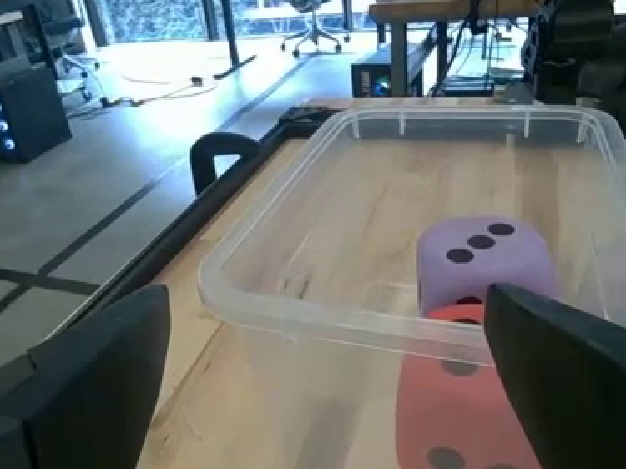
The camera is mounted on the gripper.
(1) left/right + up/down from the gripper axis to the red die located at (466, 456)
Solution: The in-plane displacement from the gripper axis to the red die located at (466, 456) amounts to 7cm to the right and 12cm down.
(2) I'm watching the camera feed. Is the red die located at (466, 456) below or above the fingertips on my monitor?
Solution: The red die located at (466, 456) appears below the fingertips in the image.
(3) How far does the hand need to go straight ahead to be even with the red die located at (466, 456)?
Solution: About 9cm, forward only.
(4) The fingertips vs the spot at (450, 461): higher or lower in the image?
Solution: The fingertips are higher in the image.
